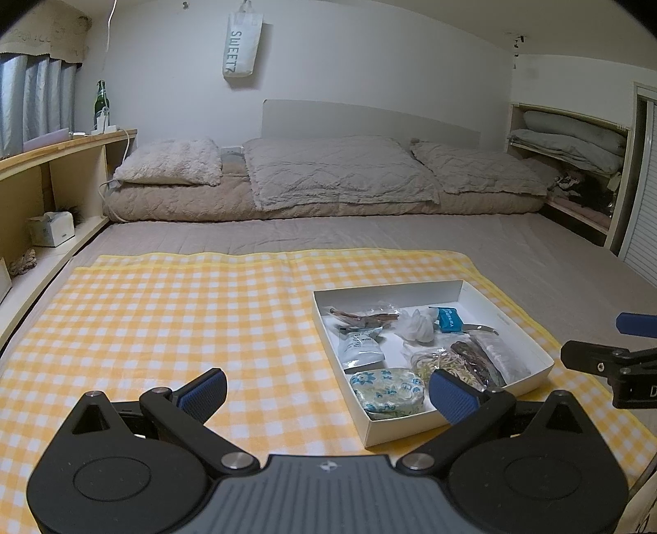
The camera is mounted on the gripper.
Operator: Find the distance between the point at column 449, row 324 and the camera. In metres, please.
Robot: 0.498 m.
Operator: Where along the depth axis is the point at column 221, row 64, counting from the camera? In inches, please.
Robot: 36.6 in.
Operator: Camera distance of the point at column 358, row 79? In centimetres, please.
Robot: 110.5 cm.
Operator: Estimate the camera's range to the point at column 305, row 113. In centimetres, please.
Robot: 114.3 cm.
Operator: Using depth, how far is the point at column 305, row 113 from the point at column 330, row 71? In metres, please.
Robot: 0.232 m.
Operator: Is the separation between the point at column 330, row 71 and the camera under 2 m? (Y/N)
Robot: Y.
